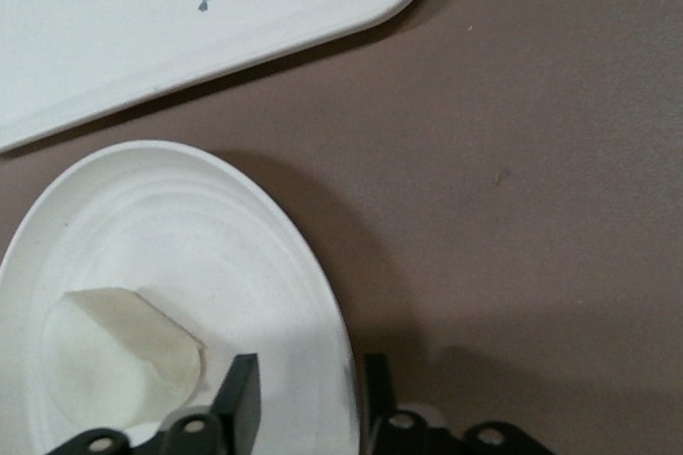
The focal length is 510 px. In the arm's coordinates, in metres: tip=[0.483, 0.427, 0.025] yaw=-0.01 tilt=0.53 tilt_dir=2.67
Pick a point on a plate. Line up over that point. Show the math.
Plate: at (153, 219)
Going straight down, the gripper lands at: (325, 374)
Error right in the picture ≈ -0.084 m
Error up in the picture ≈ 0.056 m
Picture right, in the arm's axes = (cos(yaw), sin(yaw)) = (cos(-0.01), sin(-0.01)) = (1.000, -0.010)
Picture up, in the arm's axes = (-sin(yaw), cos(yaw)) = (0.010, 1.000)
Move = error right · picture right + error up · picture up = -0.084 · (1.000, -0.010) + 0.056 · (0.010, 1.000) = (-0.083, 0.057) m
Target = tip + move = (0.483, 0.427) + (-0.083, 0.057) = (0.400, 0.484) m
Distance to move = √((-0.083)² + 0.057²) = 0.101 m
Lined up before moving (within 0.02 m)? 0.101 ≥ 0.02, so no
